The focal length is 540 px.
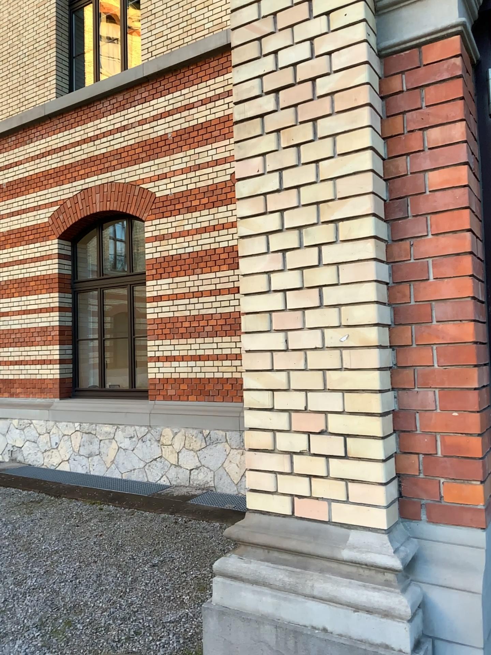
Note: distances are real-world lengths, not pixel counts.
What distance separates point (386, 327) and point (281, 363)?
1.22 ft

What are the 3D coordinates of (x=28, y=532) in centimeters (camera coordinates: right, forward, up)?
(-191, 479, -187)

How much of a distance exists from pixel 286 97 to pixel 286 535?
1.48m

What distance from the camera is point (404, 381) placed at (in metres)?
1.77

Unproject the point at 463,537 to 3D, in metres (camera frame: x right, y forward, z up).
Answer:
(0.66, 1.63, -0.65)

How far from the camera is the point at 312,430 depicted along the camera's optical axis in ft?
5.89

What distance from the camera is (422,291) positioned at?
175 centimetres

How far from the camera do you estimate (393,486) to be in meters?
1.75

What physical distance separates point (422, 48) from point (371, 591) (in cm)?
171

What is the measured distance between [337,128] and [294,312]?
62 cm

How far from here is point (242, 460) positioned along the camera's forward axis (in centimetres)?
196

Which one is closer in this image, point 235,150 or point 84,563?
point 235,150

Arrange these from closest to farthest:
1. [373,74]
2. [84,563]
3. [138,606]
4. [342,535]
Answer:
1. [342,535]
2. [373,74]
3. [138,606]
4. [84,563]

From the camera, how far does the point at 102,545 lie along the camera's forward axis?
4.52 m

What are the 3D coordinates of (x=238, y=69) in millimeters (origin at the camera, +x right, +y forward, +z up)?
(-24, 2006, 928)

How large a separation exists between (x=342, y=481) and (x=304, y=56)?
1.42 m

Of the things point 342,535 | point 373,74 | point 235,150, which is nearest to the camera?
point 342,535

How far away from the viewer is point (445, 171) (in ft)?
5.65

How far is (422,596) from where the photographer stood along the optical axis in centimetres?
162

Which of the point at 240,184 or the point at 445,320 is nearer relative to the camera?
the point at 445,320

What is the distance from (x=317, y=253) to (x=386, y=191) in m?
0.31

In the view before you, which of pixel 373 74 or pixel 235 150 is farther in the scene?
pixel 235 150

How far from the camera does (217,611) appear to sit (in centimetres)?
185
